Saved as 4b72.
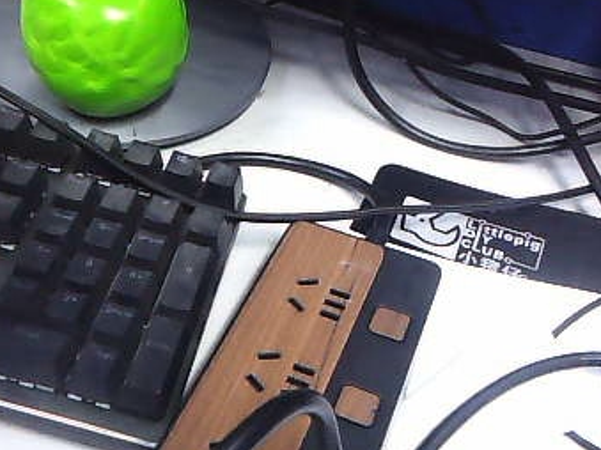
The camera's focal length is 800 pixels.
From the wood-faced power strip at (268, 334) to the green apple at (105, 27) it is 6.2 inches.
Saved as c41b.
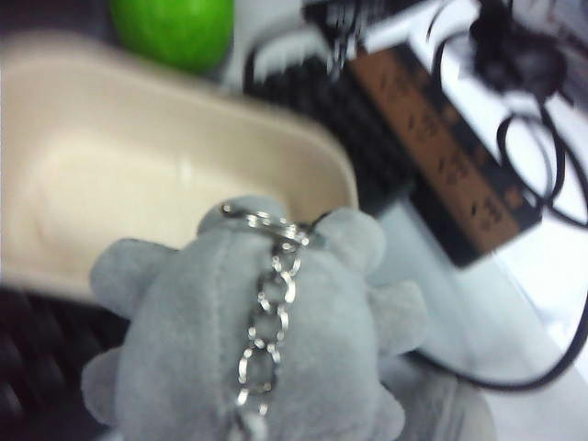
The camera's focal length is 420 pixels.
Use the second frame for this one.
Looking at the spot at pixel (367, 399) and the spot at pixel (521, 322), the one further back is the spot at pixel (521, 322).
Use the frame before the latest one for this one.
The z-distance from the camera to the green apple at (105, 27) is 14.1 inches.
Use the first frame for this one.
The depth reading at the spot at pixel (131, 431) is 11.0 inches.
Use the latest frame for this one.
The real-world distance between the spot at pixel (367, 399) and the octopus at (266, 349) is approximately 1.0 inches.
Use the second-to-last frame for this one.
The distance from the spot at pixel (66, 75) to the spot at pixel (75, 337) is 5.5 inches.
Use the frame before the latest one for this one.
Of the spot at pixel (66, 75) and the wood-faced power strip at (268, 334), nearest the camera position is the wood-faced power strip at (268, 334).
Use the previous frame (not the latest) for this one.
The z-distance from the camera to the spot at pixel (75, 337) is 11.4 inches.
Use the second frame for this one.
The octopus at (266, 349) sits 3.3 inches from the camera.
